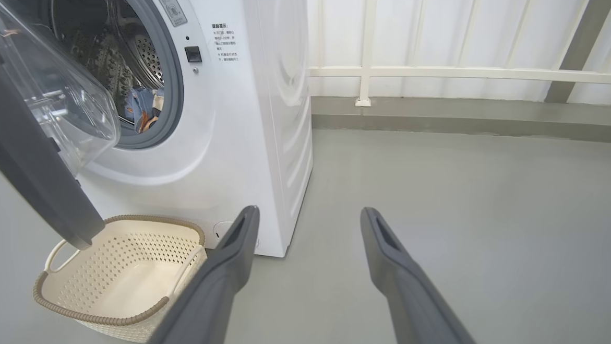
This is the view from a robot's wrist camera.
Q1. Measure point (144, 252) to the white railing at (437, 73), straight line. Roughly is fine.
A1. 1190mm

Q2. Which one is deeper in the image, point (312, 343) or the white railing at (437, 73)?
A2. The white railing at (437, 73)

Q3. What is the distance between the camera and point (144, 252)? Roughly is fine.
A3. 589mm

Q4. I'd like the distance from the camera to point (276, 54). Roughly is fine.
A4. 427mm

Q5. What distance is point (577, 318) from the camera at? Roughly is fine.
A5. 434mm

